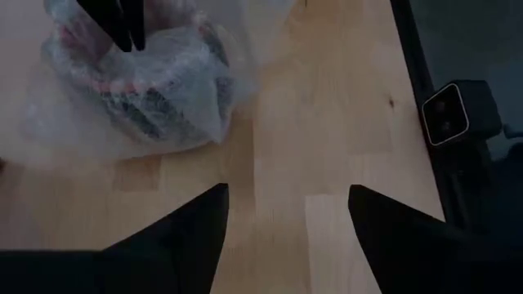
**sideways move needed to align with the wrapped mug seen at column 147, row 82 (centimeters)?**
left by 8

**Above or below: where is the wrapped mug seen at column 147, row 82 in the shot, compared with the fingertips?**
above

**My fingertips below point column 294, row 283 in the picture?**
no

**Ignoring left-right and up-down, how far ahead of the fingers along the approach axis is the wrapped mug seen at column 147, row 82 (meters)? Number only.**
0.06

